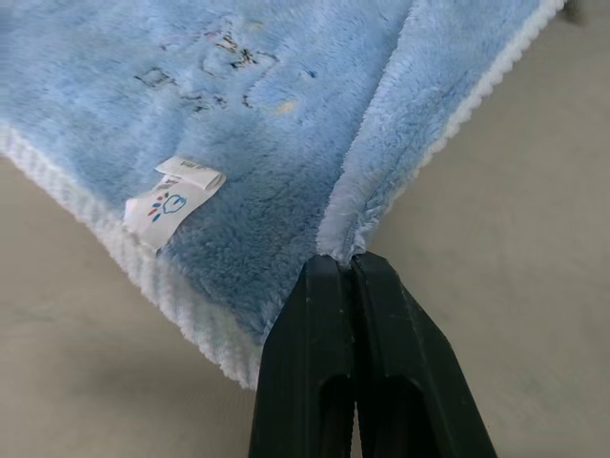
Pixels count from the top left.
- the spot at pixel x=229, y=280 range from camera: 3.9 in.
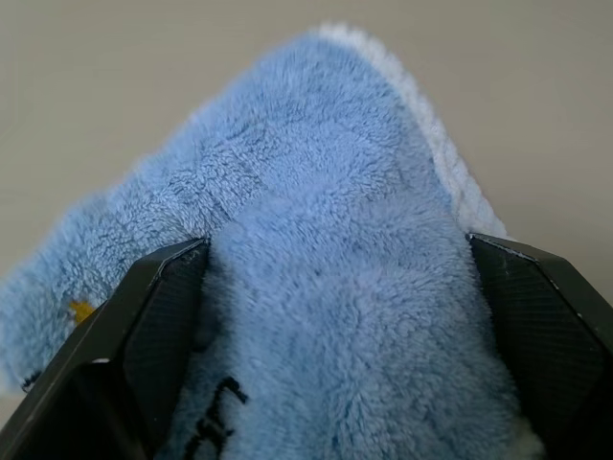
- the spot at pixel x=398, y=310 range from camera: 3.0 in.
